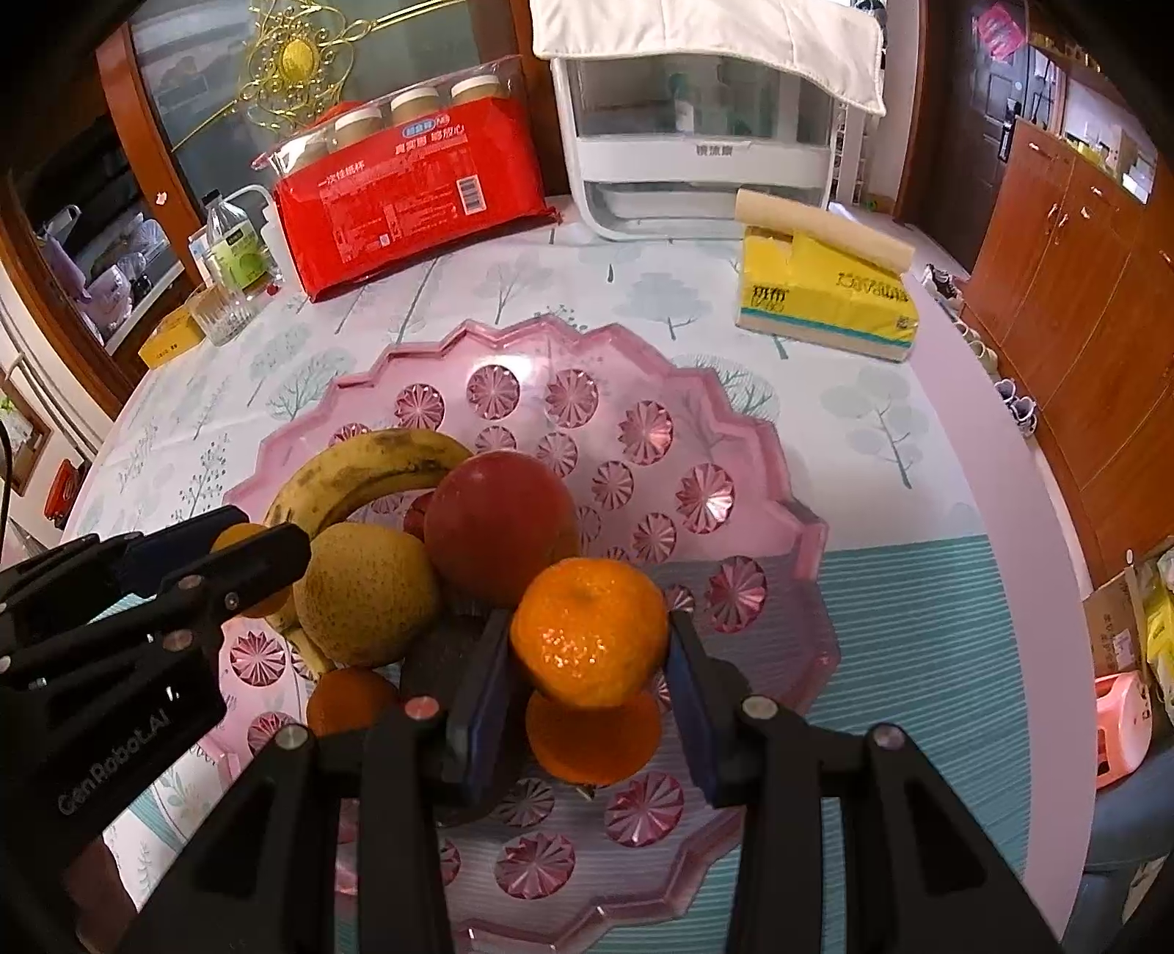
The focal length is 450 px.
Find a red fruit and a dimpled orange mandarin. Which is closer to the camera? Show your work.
Red fruit: pixel (499, 518), depth ≈ 16.1 cm
Dimpled orange mandarin: pixel (588, 630), depth ≈ 9.9 cm
Comparison: 9.9 < 16.1
Closer to the camera: dimpled orange mandarin
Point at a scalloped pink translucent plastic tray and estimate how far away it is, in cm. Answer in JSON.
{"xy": [679, 485], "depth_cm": 19.2}
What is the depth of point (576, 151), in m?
0.297
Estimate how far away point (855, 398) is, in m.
0.255
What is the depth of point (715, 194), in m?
0.328
